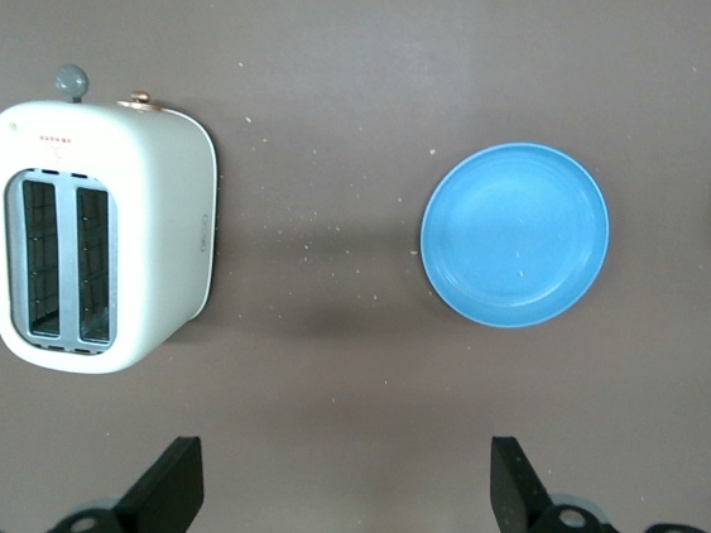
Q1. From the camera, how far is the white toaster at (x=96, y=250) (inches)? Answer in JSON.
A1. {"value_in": 16.7}

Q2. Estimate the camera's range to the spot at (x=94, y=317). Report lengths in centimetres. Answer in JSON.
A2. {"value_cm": 43.7}

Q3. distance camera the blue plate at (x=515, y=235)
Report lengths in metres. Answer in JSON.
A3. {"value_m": 0.524}

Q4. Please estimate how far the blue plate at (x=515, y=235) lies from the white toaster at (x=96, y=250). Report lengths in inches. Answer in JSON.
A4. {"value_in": 16.0}

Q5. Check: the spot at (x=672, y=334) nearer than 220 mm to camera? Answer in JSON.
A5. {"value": false}

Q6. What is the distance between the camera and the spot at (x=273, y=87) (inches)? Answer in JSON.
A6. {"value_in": 20.1}

